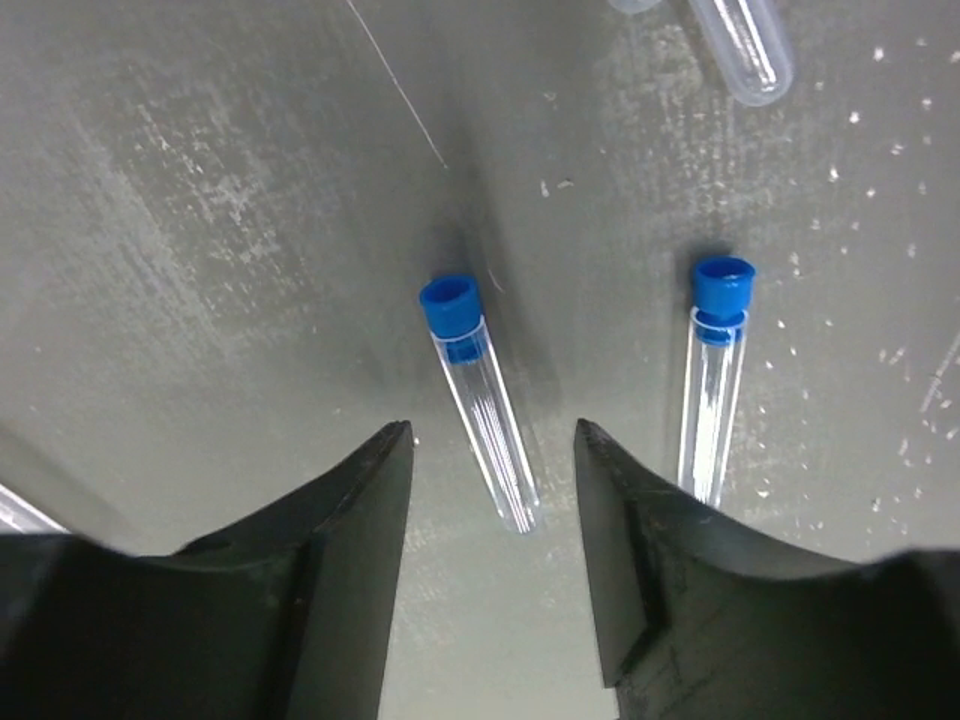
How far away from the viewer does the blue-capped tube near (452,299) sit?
12.9 cm.
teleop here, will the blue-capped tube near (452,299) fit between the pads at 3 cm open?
Yes.
